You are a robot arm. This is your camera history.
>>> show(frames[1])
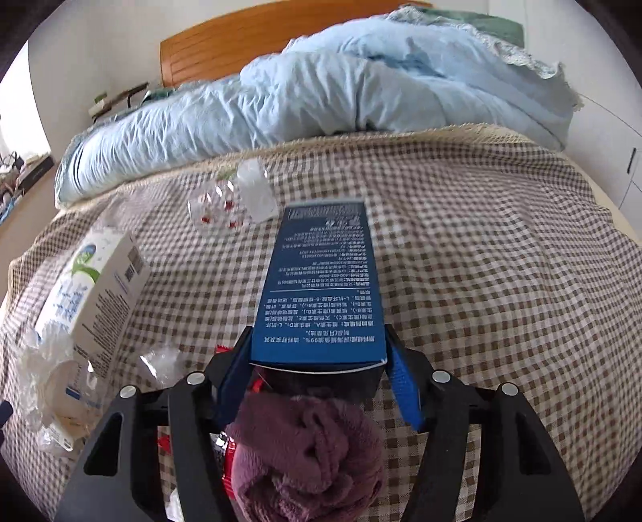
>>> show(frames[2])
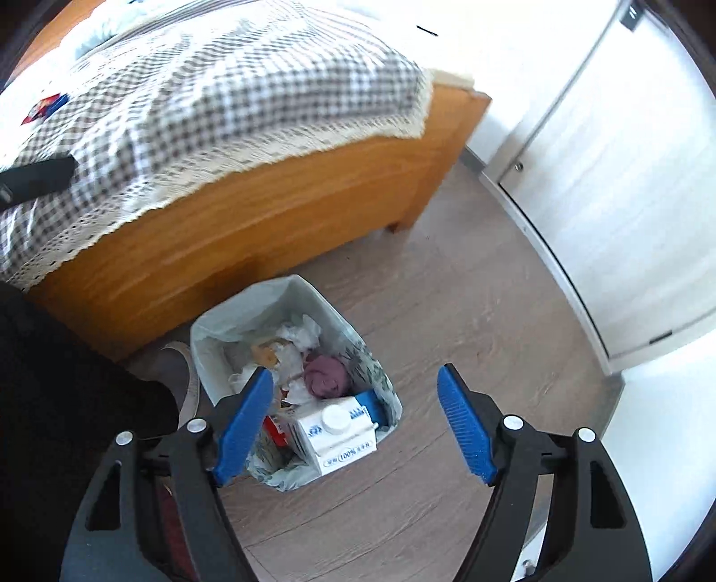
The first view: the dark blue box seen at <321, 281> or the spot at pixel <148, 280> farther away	the spot at pixel <148, 280>
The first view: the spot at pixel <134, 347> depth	178 millimetres
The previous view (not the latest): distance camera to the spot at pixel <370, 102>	277 millimetres
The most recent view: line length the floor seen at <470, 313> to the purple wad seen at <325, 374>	423 millimetres
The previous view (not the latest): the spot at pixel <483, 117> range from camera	268 millimetres
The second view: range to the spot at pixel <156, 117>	151 millimetres
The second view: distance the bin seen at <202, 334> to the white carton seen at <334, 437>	223 millimetres
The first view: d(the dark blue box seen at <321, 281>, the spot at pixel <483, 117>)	376 millimetres
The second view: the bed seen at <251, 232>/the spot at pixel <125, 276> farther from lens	the bed seen at <251, 232>
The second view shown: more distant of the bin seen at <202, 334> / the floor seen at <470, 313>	the floor
